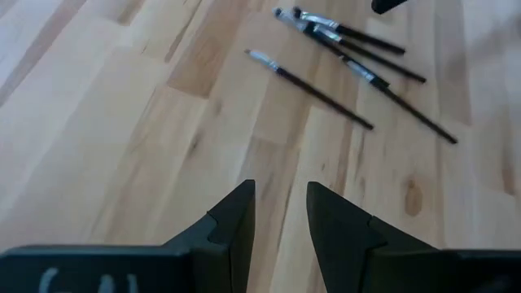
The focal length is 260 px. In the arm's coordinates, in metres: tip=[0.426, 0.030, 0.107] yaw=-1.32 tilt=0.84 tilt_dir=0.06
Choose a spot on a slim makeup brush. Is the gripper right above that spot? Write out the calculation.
Slim makeup brush: at (259, 56)
Where the gripper would land: (249, 232)
Error right in the picture: about 0.004 m
Error up in the picture: about 0.159 m
Picture right, in the arm's axes = (cos(yaw), sin(yaw)) = (cos(-1.32), sin(-1.32)) = (0.248, -0.969)
Picture up, in the arm's axes = (-sin(yaw), cos(yaw)) = (0.969, 0.248)
Move = error right * picture right + error up * picture up = 0.004 * (0.248, -0.969) + 0.159 * (0.969, 0.248) = (0.155, 0.036) m
Goal = tip + move = (0.426, 0.030) + (0.155, 0.036) = (0.581, 0.066) m
Length of the move = sqrt(0.155^2 + 0.036^2) = 0.159 m
Lined up (within 0.02 m)? 0.159 >= 0.02, so no
